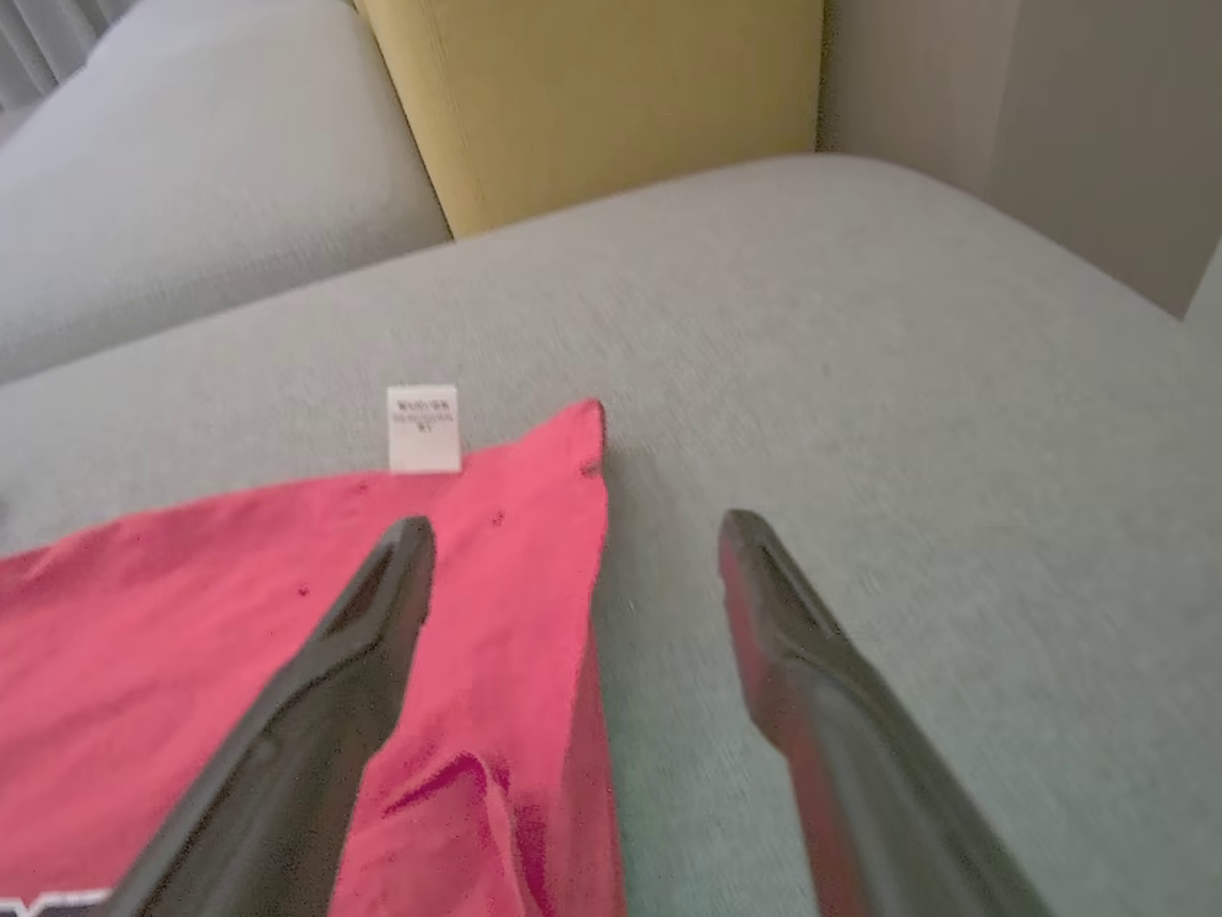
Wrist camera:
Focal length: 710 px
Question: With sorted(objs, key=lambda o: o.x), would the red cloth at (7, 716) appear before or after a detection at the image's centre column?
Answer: Before

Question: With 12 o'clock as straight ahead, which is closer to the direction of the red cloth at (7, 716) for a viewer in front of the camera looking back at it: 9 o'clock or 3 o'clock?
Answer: 3 o'clock

